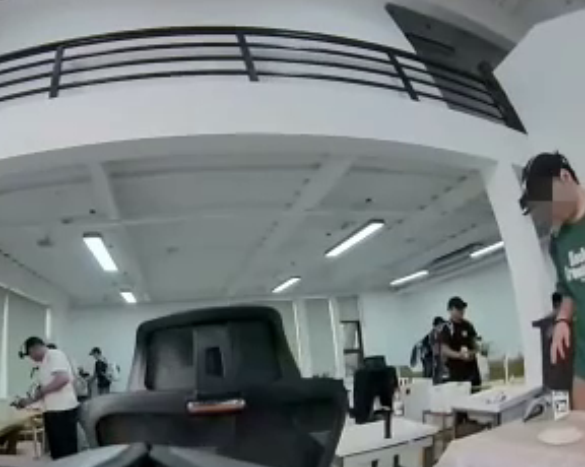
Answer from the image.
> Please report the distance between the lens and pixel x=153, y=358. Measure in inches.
19.6 in
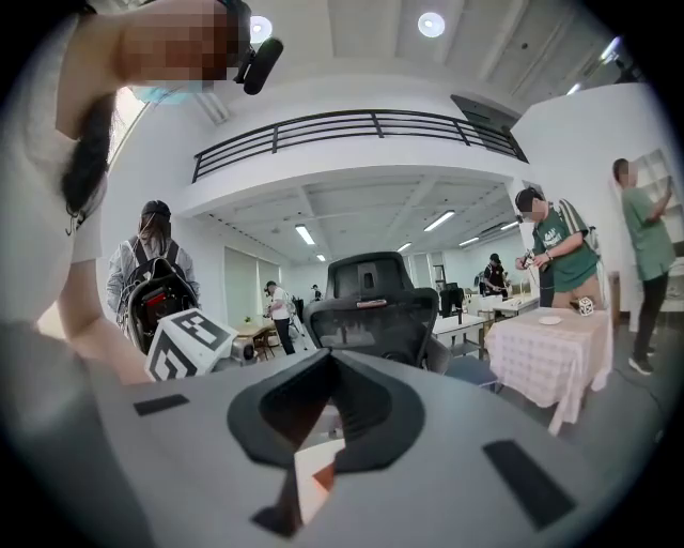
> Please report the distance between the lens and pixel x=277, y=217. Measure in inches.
115.9 in
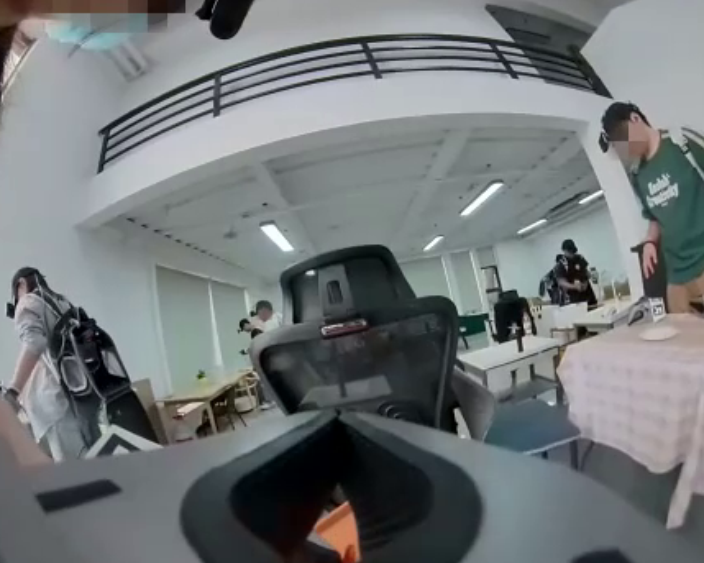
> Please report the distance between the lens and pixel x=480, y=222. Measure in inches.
163.2 in
